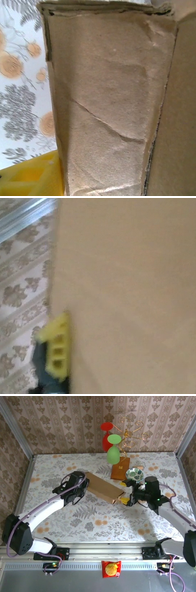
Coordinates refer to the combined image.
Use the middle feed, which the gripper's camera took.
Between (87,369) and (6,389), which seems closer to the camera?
(87,369)

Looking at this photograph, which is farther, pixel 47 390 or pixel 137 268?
pixel 47 390

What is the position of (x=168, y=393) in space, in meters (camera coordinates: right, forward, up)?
(0.029, 0.112, -0.040)

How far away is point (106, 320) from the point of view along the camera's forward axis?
178mm

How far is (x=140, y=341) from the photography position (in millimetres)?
136

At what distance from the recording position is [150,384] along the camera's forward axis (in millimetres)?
127

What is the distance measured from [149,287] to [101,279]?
2.52 inches

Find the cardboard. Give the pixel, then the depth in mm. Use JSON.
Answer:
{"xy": [156, 271], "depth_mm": 124}

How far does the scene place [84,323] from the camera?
22.2cm

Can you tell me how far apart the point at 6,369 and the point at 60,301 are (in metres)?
0.564

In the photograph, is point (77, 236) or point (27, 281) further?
point (27, 281)

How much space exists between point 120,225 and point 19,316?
697 millimetres

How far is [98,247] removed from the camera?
19.3cm

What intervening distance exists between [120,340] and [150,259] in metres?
0.052

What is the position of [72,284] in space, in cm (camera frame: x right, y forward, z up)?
(-2.3, 25.7, 1.1)

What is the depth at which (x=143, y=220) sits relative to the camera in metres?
0.135

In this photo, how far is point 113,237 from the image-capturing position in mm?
170

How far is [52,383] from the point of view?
0.835 ft
